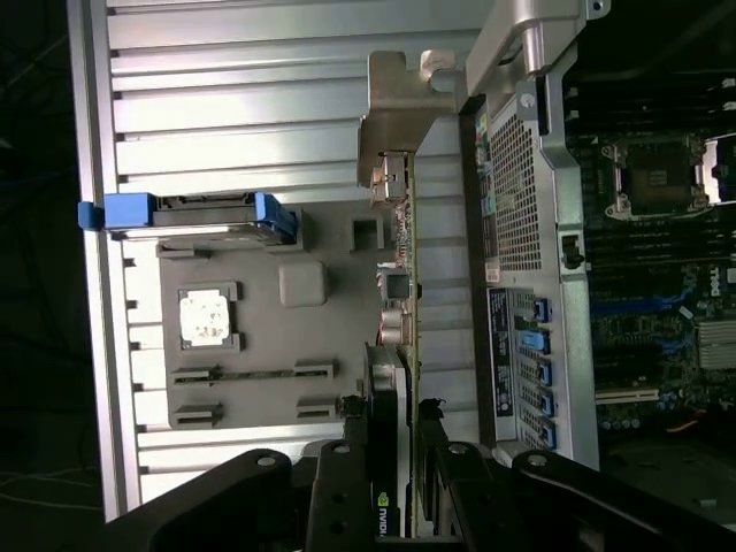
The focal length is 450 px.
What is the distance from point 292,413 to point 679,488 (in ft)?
1.02

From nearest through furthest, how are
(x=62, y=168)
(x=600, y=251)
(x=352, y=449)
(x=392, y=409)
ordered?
(x=352, y=449) → (x=392, y=409) → (x=600, y=251) → (x=62, y=168)

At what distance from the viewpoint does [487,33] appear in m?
0.32

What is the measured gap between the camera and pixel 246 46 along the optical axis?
428 mm

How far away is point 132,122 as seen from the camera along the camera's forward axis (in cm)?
42.9

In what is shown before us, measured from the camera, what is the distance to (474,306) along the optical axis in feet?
1.37

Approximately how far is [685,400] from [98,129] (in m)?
0.61

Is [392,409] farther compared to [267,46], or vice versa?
[267,46]

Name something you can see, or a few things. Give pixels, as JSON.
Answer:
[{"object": "gpu", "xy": [399, 311]}]

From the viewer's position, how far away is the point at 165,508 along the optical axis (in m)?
0.08

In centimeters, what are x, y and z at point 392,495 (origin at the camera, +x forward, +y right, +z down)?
(13.7, 0.8, 6.5)

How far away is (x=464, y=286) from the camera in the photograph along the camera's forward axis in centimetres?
43.1

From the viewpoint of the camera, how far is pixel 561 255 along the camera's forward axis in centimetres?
26.5

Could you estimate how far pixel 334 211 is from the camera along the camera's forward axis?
1.394ft

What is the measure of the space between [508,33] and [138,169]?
0.34 metres

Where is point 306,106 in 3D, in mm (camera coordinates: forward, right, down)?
(429, -57, -167)

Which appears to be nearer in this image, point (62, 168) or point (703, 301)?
point (703, 301)

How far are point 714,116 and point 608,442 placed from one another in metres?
0.31
